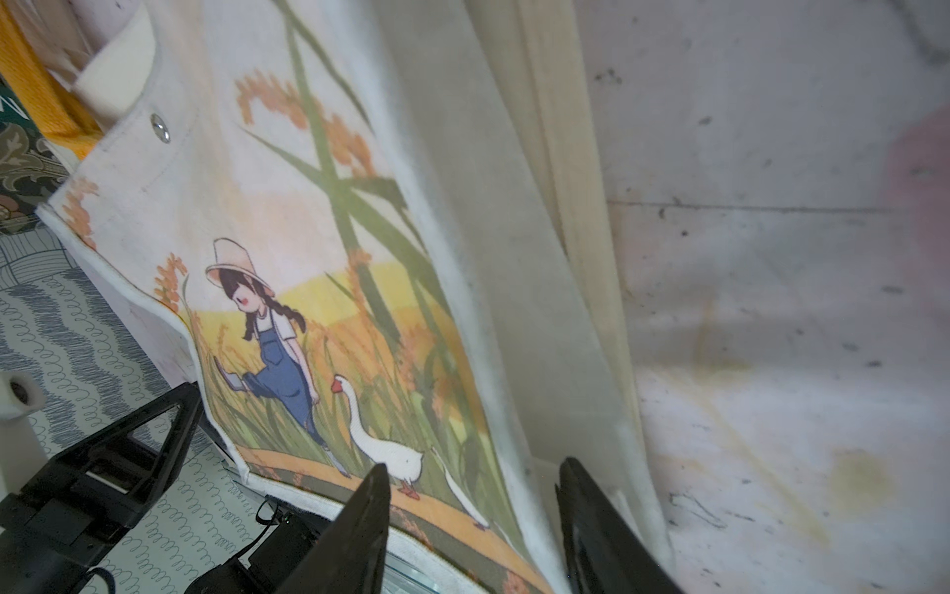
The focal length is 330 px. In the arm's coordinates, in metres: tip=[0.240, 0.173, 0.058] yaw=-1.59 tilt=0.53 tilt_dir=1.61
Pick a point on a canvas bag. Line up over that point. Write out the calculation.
Canvas bag: at (153, 199)
Where the gripper would land: (494, 443)
Offset right in the image: about -0.192 m
Offset up in the image: about 0.048 m
Image right, in the arm's axes = (cos(yaw), sin(yaw)) = (cos(-1.59), sin(-1.59)) = (-0.019, -1.000)
Image up, in the arm's axes = (-sin(yaw), cos(yaw)) = (1.000, -0.019)
Move = offset right * image right + offset up * image up = -0.192 * (-0.019, -1.000) + 0.048 * (1.000, -0.019) = (0.052, 0.191) m
Goal = tip + move = (0.240, 0.173) + (0.052, 0.191) = (0.292, 0.364) m
Length of the move = sqrt(0.052^2 + 0.191^2) = 0.198 m
Lined up before moving (within 0.02 m)? 0.198 >= 0.02, so no
